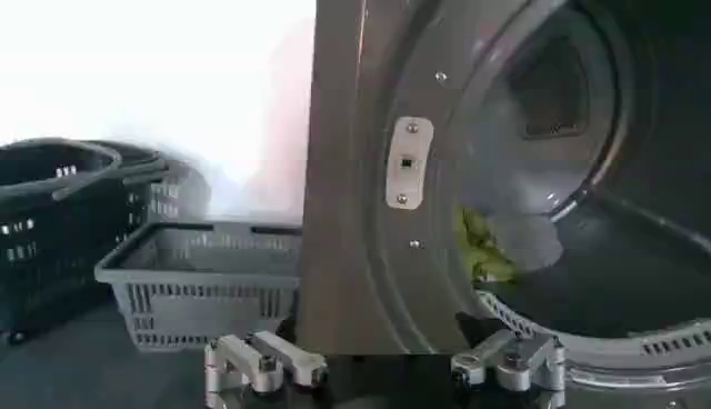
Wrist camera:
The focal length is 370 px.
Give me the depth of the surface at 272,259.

roughly 50.6 cm

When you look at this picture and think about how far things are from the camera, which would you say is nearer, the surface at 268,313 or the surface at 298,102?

the surface at 268,313

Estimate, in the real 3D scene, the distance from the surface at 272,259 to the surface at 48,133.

roughly 33.5 cm

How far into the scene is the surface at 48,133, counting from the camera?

roughly 47.7 cm

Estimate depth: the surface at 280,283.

roughly 38.1 cm

